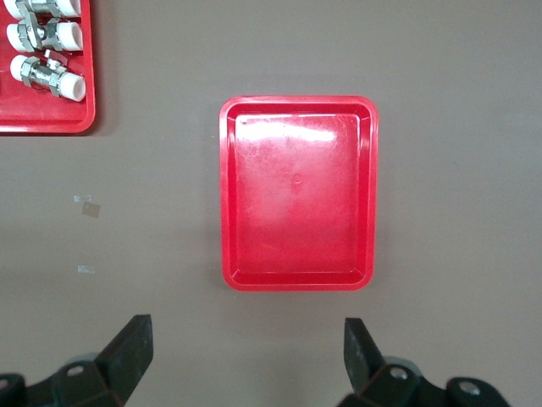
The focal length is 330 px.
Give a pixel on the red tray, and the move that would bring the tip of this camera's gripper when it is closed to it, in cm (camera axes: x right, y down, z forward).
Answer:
[298,203], offset (5.6, -6.1, 42.3)

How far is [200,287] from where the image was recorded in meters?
0.60

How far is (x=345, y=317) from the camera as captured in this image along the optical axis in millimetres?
612

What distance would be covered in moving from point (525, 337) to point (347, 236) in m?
0.40

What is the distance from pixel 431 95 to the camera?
56.5cm

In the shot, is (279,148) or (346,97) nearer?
(346,97)

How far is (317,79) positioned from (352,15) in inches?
4.73

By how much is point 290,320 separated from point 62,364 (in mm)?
443

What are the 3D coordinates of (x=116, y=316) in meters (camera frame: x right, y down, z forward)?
(-0.294, 0.210, 0.610)

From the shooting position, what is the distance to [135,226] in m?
0.59

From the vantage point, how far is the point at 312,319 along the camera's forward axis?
0.61 metres

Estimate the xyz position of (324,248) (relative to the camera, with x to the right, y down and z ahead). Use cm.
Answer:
(9.4, 8.0, 59.6)

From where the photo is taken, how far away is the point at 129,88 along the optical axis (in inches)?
22.16

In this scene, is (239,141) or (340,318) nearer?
(239,141)

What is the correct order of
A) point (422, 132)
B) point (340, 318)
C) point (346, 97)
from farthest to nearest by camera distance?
point (340, 318) → point (422, 132) → point (346, 97)

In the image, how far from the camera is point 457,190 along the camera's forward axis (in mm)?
584

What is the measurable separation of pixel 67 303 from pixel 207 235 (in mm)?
295

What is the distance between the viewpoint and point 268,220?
1.935ft
